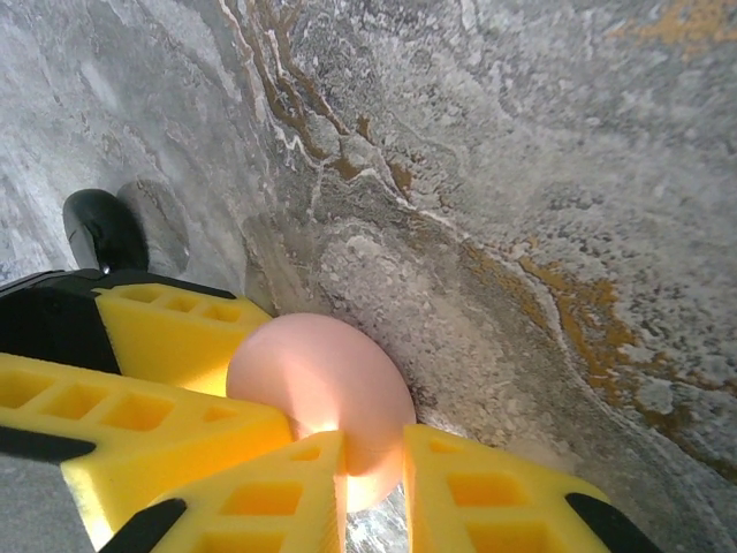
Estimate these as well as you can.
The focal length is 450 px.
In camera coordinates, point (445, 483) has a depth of 0.068 m.
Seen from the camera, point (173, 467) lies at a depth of 0.082 m.
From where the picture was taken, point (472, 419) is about 0.092 m away.
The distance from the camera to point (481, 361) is 0.085 m.
